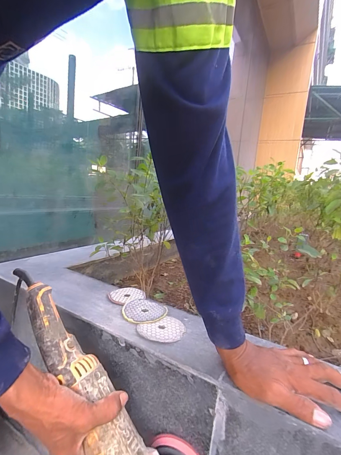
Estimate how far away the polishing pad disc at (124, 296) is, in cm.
56.9
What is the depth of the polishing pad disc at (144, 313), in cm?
50.3
